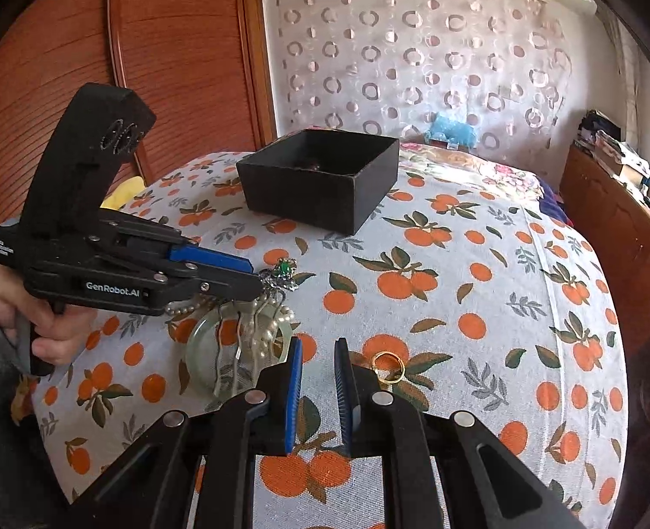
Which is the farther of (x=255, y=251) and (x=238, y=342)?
(x=255, y=251)

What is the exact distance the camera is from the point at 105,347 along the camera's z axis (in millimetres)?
153

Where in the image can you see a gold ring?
(388, 366)

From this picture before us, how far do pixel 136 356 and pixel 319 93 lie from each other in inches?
89.45

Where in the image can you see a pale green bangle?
(202, 348)

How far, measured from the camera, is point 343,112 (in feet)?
6.276

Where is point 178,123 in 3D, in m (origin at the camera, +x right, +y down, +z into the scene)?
(-0.581, -0.579, 0.845)

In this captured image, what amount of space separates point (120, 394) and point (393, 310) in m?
0.198

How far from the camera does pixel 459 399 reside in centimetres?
11.9

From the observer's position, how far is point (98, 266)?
0.084 m

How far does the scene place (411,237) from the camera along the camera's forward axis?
0.736ft

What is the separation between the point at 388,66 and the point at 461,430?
7.044 feet

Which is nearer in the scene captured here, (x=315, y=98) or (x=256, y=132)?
(x=256, y=132)

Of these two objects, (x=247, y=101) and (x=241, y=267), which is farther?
(x=247, y=101)

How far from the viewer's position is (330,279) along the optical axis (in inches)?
7.62

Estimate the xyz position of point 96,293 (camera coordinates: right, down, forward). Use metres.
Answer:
(-0.095, 0.010, 0.080)

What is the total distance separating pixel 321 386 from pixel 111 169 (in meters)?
0.176

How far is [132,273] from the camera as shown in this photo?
0.306 feet

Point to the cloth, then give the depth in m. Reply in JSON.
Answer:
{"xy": [470, 317], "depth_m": 0.159}

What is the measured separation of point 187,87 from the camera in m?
0.803
